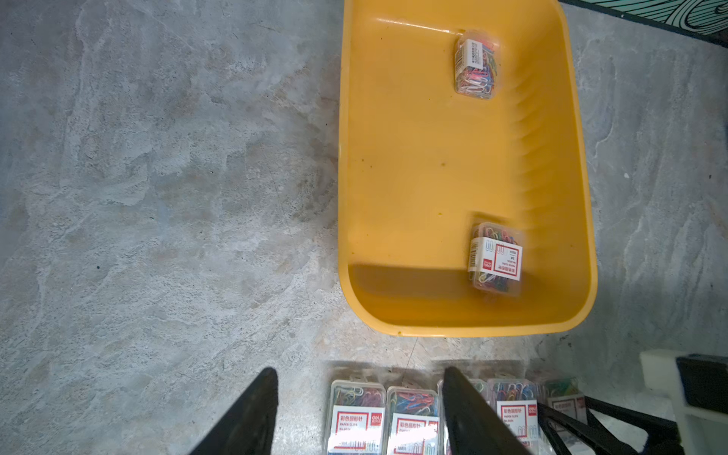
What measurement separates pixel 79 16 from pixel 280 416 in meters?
0.419

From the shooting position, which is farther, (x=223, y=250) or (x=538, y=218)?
(x=538, y=218)

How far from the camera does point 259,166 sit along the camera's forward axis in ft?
0.877

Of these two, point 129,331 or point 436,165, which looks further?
point 436,165

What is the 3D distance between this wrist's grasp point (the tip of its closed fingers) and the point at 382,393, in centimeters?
17.5

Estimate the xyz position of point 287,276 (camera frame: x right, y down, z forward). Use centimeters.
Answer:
(-7.2, 4.2, 25.7)

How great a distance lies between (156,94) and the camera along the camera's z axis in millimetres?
258

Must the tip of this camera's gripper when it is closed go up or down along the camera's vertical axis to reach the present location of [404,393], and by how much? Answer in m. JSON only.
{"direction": "down", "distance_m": 0.093}

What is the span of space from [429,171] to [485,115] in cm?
11.2

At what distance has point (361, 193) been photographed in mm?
283

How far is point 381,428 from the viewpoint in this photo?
23.3cm

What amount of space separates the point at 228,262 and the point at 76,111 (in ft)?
0.644

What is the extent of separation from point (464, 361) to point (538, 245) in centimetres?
15.1

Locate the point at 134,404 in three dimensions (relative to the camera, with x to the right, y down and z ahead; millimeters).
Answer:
(-194, 138, 219)

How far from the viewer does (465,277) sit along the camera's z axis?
292 mm

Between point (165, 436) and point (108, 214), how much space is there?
0.634ft

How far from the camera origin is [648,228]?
1.154 feet

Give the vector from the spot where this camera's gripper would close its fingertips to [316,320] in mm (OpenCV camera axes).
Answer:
(-43, 33, 161)

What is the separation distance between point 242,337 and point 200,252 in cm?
8.6

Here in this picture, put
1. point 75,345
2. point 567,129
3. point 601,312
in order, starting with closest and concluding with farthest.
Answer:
point 75,345, point 567,129, point 601,312

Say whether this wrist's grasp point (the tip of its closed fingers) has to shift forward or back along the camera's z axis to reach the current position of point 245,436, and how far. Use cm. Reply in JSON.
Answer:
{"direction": "back", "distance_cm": 2.6}

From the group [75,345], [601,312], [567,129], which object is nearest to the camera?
[75,345]

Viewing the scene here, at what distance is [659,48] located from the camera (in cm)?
40.7

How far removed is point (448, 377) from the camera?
8.9 centimetres

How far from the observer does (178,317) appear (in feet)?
0.769

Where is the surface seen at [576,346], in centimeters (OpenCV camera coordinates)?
(26.3, 12.9, 30.8)

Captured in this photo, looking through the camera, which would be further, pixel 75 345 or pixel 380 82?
pixel 380 82
